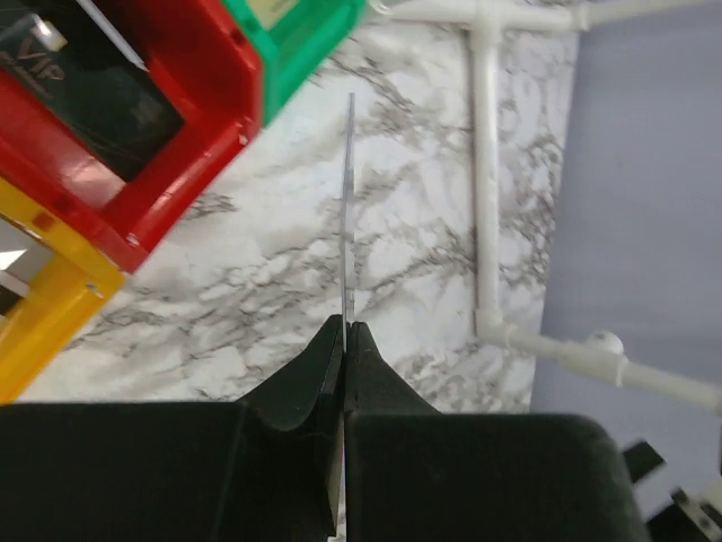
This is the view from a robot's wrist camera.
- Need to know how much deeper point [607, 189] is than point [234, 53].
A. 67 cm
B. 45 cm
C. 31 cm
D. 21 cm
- B.
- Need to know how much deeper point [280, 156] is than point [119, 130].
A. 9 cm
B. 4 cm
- A.
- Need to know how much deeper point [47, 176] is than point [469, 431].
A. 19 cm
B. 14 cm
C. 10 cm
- B.
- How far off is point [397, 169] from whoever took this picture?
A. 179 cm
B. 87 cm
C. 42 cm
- C.
